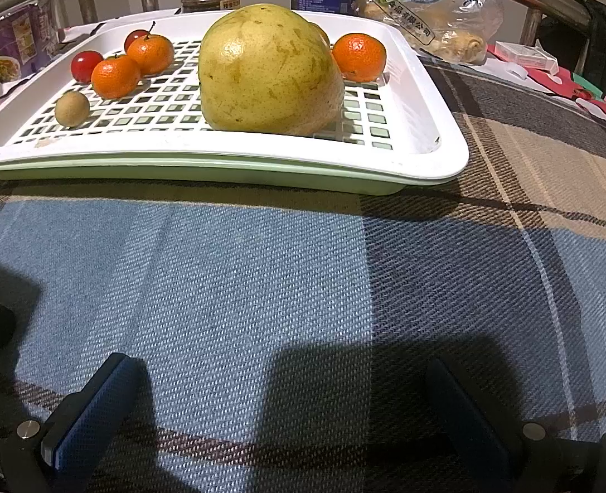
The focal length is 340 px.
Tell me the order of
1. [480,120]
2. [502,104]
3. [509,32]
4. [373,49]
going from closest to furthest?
[373,49] < [480,120] < [502,104] < [509,32]

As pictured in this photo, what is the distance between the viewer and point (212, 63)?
120 mm

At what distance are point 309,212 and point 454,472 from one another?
0.123 m

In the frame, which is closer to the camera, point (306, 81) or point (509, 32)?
point (306, 81)

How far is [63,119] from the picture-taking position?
0.171 meters

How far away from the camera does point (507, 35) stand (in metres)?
0.459

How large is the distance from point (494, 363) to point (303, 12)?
1.081 ft

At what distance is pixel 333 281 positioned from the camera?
0.134m

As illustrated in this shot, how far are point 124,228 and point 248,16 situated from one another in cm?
11.1

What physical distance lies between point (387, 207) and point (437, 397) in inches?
3.64

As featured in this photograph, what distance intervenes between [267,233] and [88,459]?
11.1 cm

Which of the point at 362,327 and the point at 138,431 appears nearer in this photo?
the point at 138,431

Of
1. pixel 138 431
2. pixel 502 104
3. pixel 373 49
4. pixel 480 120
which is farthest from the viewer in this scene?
pixel 502 104

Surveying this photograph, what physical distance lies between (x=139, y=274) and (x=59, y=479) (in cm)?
9.3

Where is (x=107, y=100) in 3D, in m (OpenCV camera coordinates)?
(-0.142, -0.110, 0.207)

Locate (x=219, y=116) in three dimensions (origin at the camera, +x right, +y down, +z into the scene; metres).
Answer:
(-0.034, -0.055, 0.134)

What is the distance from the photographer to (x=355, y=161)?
0.125 metres

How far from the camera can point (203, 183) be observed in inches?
6.51

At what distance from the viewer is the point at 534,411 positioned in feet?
0.329

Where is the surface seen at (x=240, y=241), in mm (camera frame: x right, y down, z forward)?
(-26, -2, 144)

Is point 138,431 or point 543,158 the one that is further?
point 543,158

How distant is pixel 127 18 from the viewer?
426 millimetres

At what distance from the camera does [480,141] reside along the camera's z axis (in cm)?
21.0
